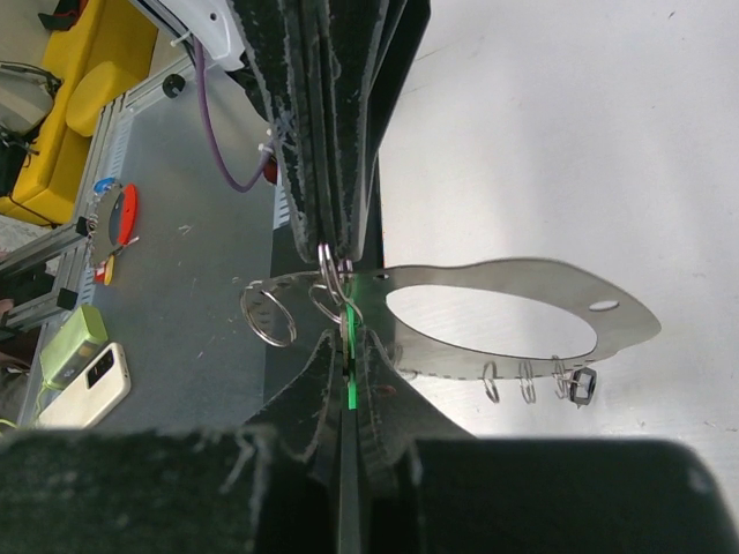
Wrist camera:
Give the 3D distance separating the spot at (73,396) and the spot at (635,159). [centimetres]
~66.5 cm
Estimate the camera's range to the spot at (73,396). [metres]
~0.613 m
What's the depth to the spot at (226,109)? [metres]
~0.708 m
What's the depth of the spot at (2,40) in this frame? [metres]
~2.483 m
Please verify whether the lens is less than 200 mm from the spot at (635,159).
no
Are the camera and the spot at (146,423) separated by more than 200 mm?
yes
